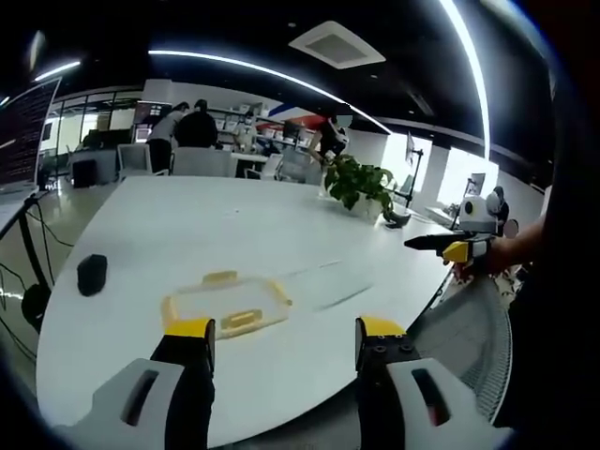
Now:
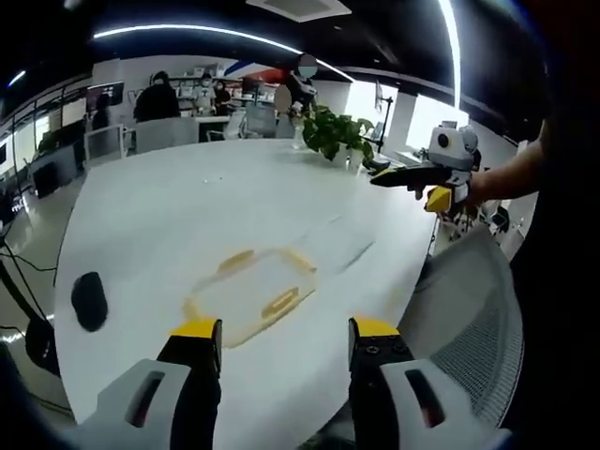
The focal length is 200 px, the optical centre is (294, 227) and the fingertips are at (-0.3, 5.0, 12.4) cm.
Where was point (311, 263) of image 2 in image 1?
[287, 296]
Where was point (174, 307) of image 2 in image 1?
[155, 301]
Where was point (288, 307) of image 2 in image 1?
[250, 326]
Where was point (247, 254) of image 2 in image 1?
[230, 274]
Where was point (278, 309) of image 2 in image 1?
[238, 325]
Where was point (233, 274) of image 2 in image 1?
[214, 289]
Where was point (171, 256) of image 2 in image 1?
[169, 263]
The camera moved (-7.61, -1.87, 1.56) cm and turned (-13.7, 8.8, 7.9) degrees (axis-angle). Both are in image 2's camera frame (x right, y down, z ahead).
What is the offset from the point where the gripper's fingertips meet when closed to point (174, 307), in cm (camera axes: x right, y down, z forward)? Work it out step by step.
In image 1: (155, 301)
Lens distortion: too large to triangulate
Depth: about 21.0 cm
Right of the camera: about -15.5 cm
Down from the camera: about 10.5 cm
From the fingertips = (right, down, depth) - fingertips = (-15.5, 10.5, 21.0) - (-0.3, 5.0, 12.4) = (-15.2, 5.5, 8.6) cm
Between the fingers? no
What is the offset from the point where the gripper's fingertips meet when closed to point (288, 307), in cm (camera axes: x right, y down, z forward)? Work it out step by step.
In image 1: (250, 326)
Lens distortion: noticeable, but triangulation still works here
Without the rotation = (250, 326) rotated by (13.7, -8.8, -7.9) degrees = (232, 281)
Parallax in x = 232 - 288 = -56 px
Pixels from centre = 232 - 294 = -62 px
Depth = (focal length * move right - pixels from centre * move ahead) / parallax = (200 * (-7.61) - (-62) * 1.56) / (-56) = (-1522 - (-96.72)) / (-56) = -1425.28 / (-56) = 25.5 cm
Right of the camera: about -0.8 cm
Down from the camera: about 10.8 cm
From the fingertips = (right, down, depth) - fingertips = (-0.8, 10.8, 25.5) - (-0.3, 5.0, 12.4) = (-0.5, 5.8, 13.1) cm
Between the fingers? no
